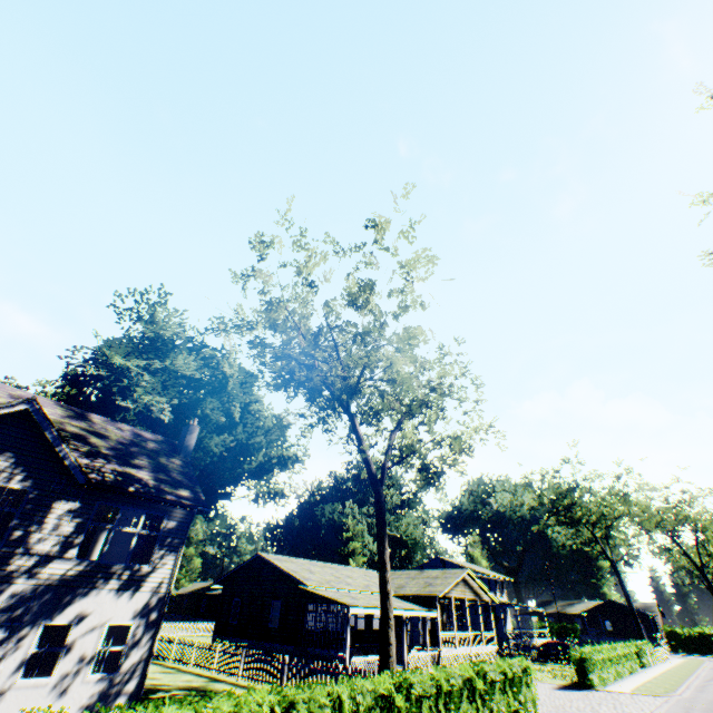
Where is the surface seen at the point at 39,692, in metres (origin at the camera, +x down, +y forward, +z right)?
(10.65, 11.30, -10.05)

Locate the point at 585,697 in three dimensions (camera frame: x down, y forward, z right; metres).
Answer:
(17.66, 18.44, 11.84)

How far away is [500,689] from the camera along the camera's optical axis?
1339cm

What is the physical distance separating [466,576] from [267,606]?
18.1 m

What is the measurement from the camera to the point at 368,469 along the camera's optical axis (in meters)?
19.3

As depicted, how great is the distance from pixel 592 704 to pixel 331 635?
13.8 metres

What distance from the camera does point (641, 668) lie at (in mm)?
31359

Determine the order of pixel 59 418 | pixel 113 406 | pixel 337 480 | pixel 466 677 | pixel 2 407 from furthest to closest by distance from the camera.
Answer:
pixel 337 480
pixel 113 406
pixel 59 418
pixel 2 407
pixel 466 677

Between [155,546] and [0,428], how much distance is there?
24.0 ft

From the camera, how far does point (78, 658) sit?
12.2m

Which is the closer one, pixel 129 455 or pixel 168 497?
pixel 168 497

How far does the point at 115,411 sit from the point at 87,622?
30.9 meters

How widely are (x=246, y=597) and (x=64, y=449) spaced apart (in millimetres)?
21795

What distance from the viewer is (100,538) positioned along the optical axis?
21672 millimetres

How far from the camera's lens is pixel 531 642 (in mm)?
44250

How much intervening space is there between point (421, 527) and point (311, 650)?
4786 centimetres

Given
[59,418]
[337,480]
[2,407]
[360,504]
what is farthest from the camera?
[337,480]

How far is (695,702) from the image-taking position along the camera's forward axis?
18672mm

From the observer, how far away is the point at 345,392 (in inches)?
730

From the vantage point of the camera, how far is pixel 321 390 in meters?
23.1

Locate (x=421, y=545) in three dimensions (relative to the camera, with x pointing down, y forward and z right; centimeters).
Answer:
(3276, 6184, 1131)

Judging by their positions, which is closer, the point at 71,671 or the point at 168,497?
the point at 71,671

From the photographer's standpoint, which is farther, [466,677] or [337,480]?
[337,480]
